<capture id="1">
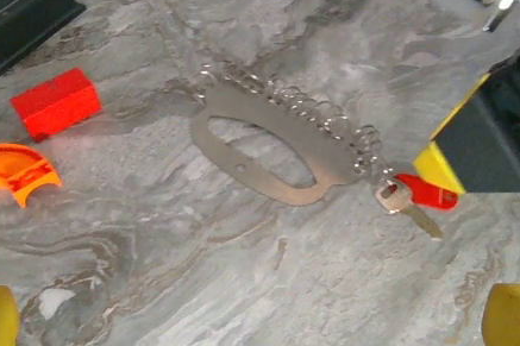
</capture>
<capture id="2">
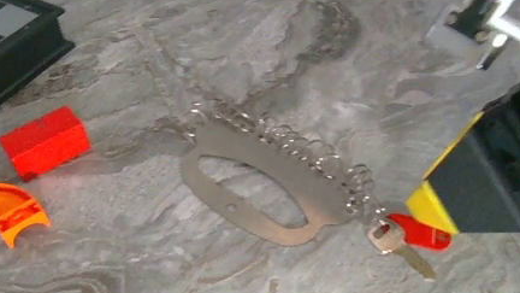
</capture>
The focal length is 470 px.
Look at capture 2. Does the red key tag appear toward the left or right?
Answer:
Right.
